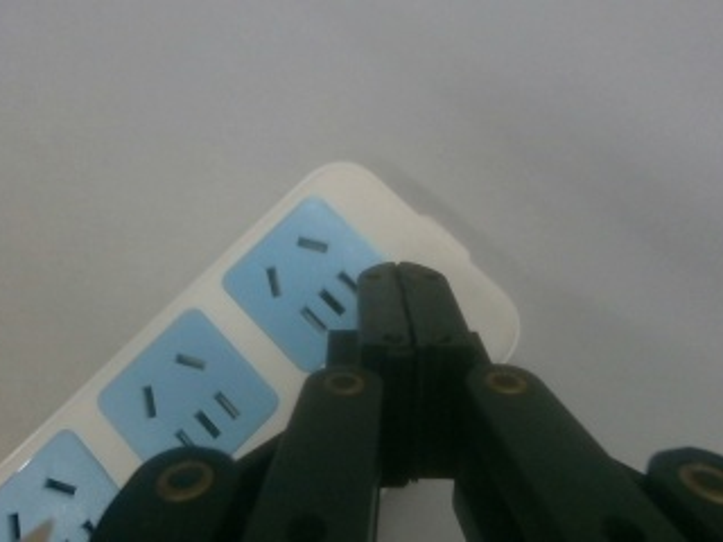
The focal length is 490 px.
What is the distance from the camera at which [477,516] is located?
0.068 meters

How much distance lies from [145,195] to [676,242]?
0.173 meters

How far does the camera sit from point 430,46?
0.172 m

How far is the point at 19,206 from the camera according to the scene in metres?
0.165

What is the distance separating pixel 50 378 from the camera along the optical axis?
15.2cm

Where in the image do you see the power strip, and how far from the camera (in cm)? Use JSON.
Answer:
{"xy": [204, 378], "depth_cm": 12.0}

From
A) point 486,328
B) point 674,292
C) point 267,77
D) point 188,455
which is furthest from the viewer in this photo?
point 267,77

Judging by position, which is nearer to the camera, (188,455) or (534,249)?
(188,455)

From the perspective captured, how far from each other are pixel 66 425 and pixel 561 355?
0.448 ft

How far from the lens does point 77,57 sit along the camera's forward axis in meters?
0.177

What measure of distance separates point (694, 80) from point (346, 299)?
0.469ft

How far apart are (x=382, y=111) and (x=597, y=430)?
12.1cm

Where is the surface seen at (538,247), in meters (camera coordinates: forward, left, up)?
(0.156, -0.056, 0.007)

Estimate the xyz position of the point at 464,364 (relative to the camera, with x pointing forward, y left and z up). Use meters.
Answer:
(0.079, -0.016, -0.015)

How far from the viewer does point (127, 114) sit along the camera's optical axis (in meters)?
0.171

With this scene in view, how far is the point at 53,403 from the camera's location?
0.150 meters

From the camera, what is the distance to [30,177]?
16.7 cm

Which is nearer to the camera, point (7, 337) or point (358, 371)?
point (358, 371)
